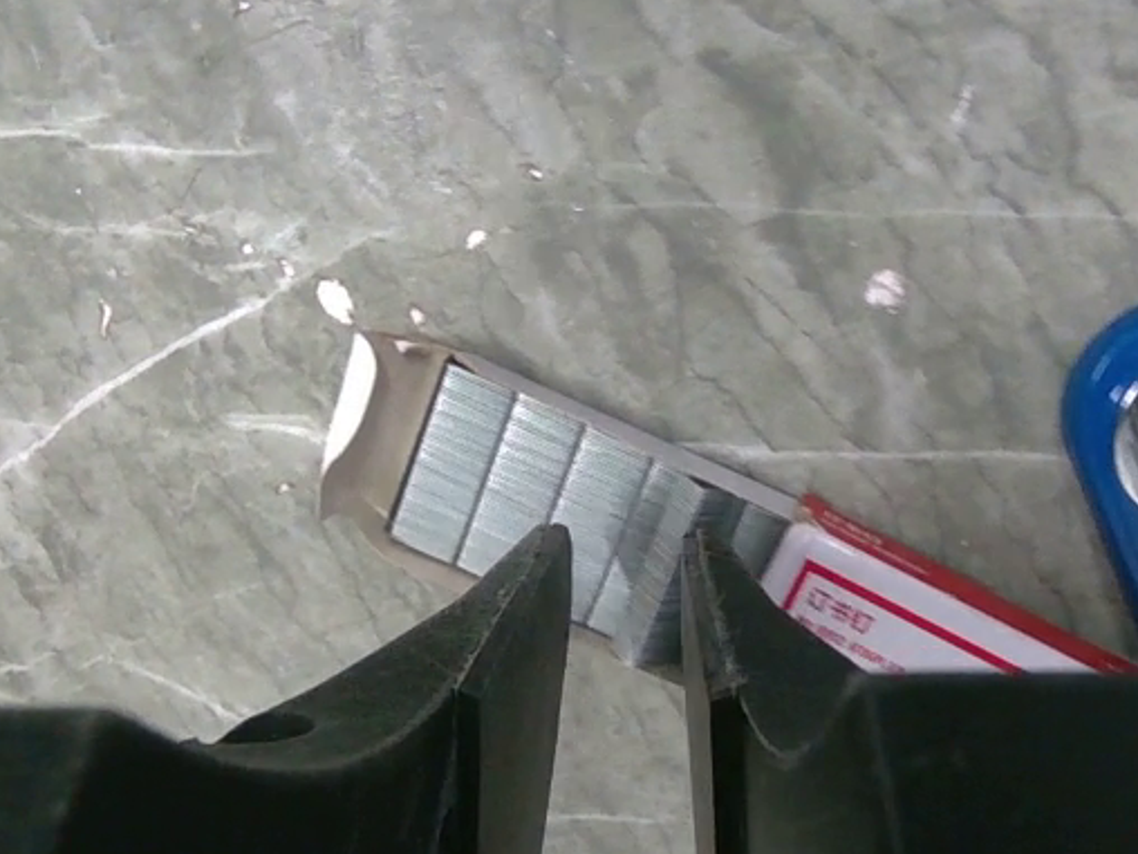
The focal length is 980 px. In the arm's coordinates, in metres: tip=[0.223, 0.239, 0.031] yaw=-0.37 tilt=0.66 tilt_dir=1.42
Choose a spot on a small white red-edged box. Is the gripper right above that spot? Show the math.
Small white red-edged box: pixel (892, 608)
Spot straight below the gripper: (645, 515)
Gap right in the picture ≈ 0.041 m
Gap up in the picture ≈ -0.014 m
Picture right, in the arm's axes = (cos(yaw), sin(yaw)) = (cos(-0.37), sin(-0.37)) = (0.932, -0.362)
Picture up, in the arm's axes = (-sin(yaw), cos(yaw)) = (0.362, 0.932)
Move = gap right × picture right + gap up × picture up = 0.041 × (0.932, -0.362) + (-0.014) × (0.362, 0.932) = (0.033, -0.028) m
Target = tip + move = (0.223, 0.239) + (0.033, -0.028) = (0.256, 0.211) m
Length of the move = √(0.033² + (-0.028)²) = 0.043 m
Lined up (within 0.02 m)? 0.043 ≥ 0.02, so no
